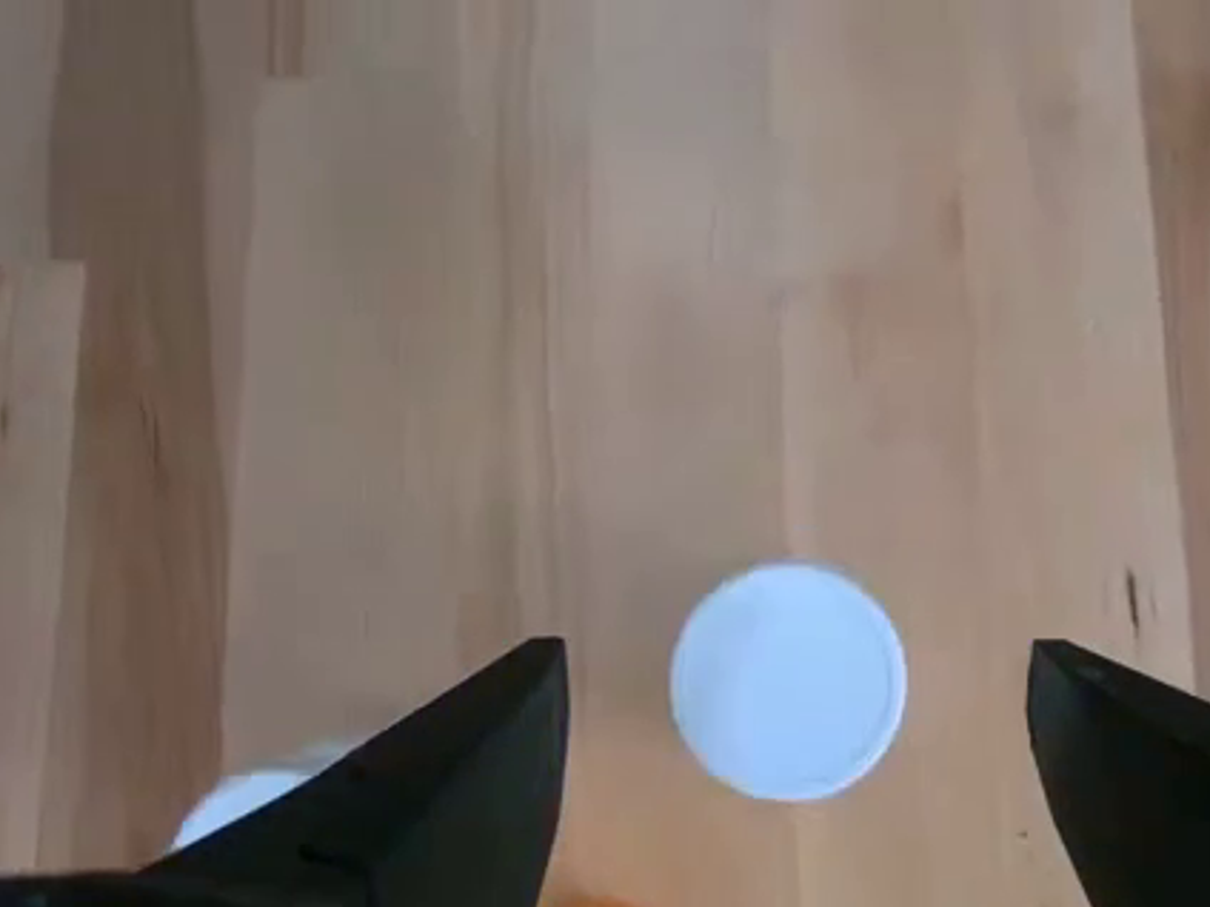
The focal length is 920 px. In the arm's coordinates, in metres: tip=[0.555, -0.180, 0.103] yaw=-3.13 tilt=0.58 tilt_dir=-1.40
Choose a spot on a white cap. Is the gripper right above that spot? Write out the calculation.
White cap: at (786, 668)
Where the gripper would land: (813, 680)
Gap right in the image ≈ -0.004 m
Gap up in the image ≈ 0.001 m
Image right, in the arm's axes = (cos(yaw), sin(yaw)) = (cos(-3.13), sin(-3.13)) = (-1.000, -0.012)
Image up, in the arm's axes = (-sin(yaw), cos(yaw)) = (0.012, -1.000)
Move = gap right × image right + gap up × image up = -0.004 × (-1.000, -0.012) + 0.001 × (0.012, -1.000) = (0.004, -0.001) m
Target = tip + move = (0.555, -0.180) + (0.004, -0.001) = (0.559, -0.181) m
Length of the move = √(0.004² + (-0.001)²) = 0.004 m
Lined up (within 0.02 m)? 0.004 < 0.02, so yes
